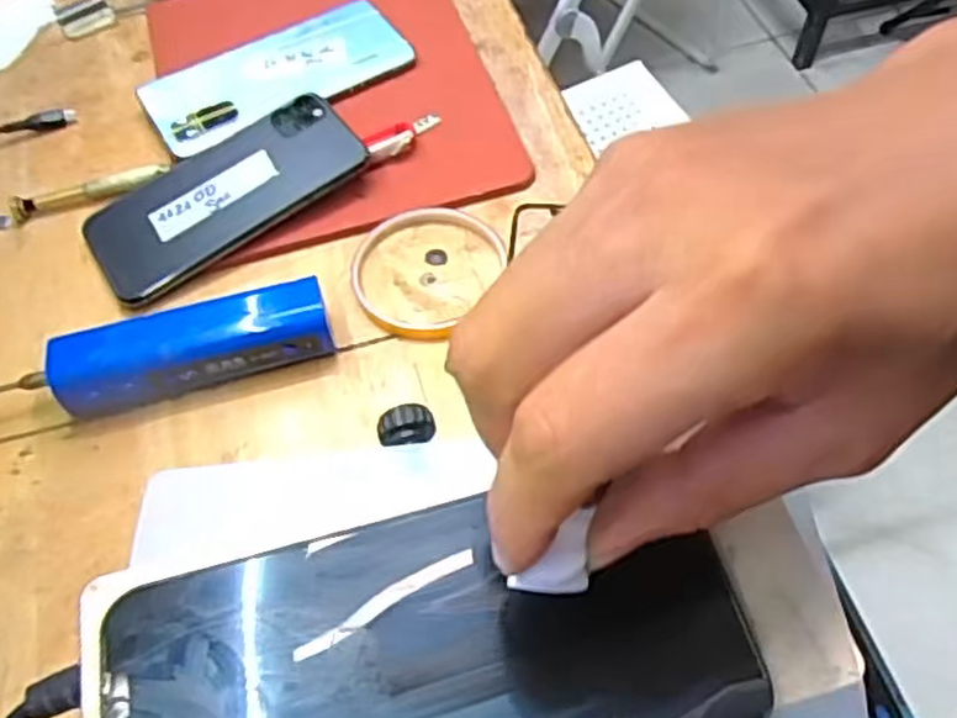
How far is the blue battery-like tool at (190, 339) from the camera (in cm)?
41.2
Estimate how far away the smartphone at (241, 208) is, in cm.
47.2
